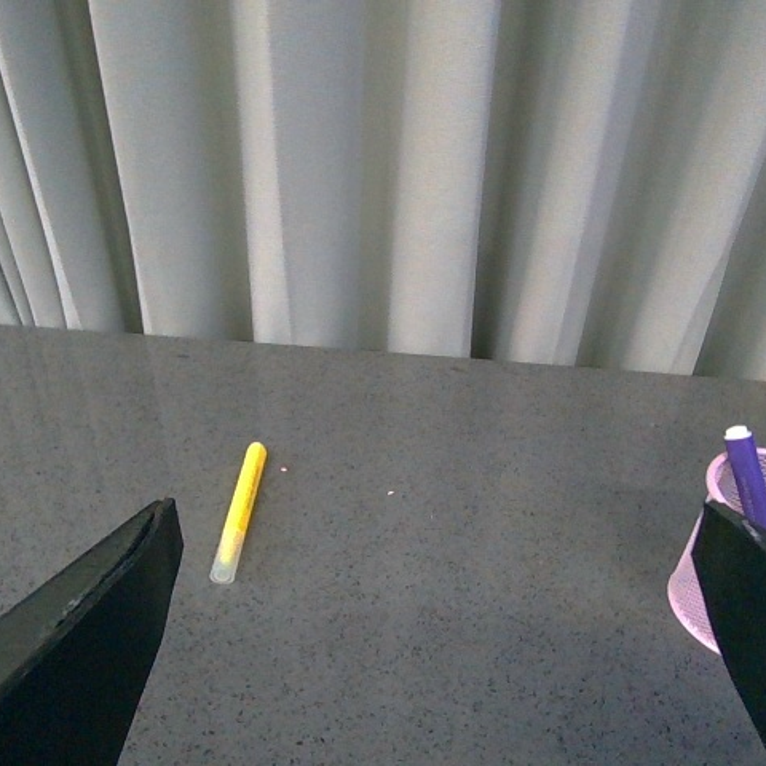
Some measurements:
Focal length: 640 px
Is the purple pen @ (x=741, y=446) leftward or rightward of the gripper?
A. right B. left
A
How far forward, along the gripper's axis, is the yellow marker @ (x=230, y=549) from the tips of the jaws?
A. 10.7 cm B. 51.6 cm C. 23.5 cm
C
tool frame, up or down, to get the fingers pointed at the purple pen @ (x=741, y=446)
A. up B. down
B
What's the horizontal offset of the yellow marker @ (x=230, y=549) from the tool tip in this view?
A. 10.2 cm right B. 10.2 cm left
B
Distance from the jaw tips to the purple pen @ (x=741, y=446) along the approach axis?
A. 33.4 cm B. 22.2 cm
B
